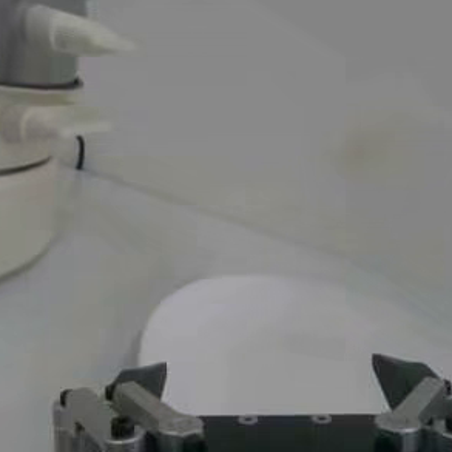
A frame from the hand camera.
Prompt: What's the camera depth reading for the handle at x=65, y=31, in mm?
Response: 309

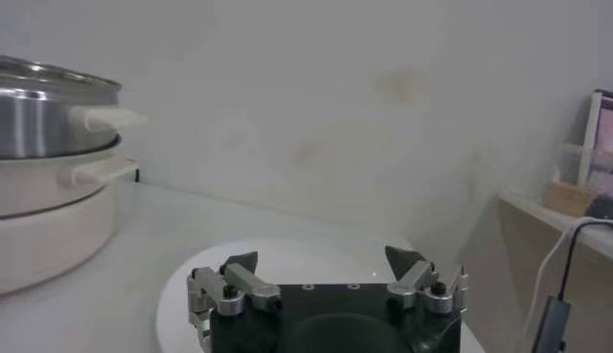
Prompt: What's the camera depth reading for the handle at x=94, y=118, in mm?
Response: 324

